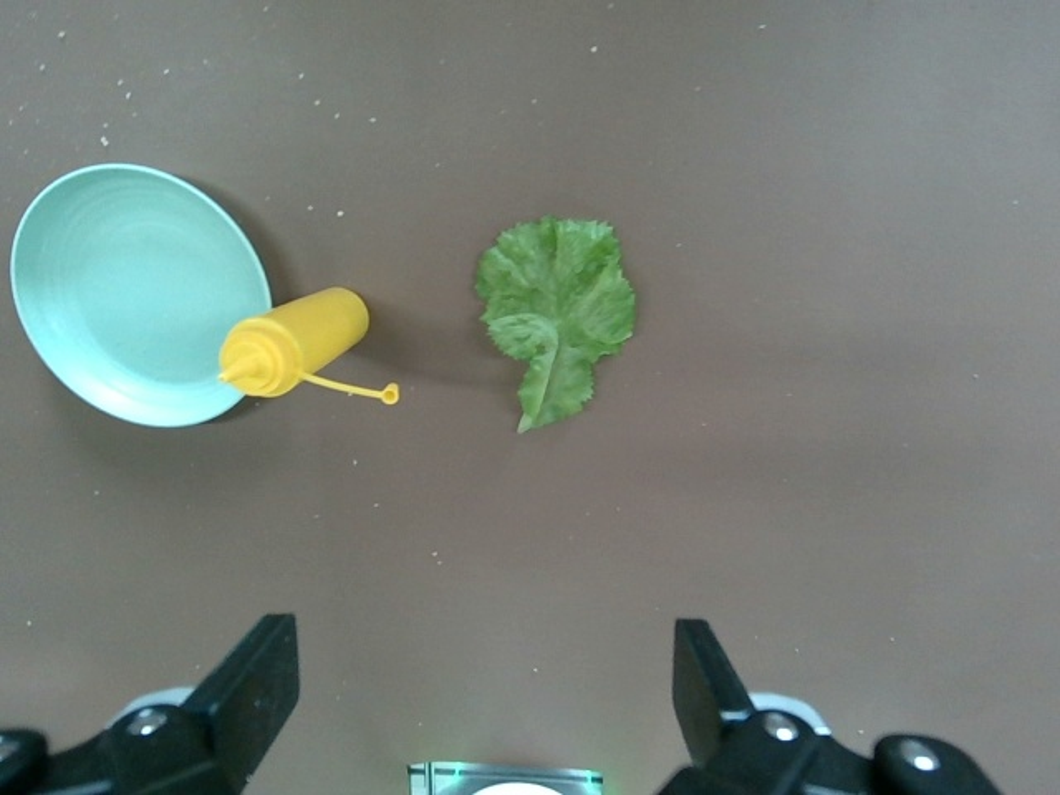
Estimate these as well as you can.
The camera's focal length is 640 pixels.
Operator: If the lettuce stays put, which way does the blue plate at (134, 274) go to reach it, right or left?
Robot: right
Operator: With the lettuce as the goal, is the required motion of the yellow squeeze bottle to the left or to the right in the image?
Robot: right
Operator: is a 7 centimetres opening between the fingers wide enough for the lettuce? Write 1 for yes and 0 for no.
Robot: 0
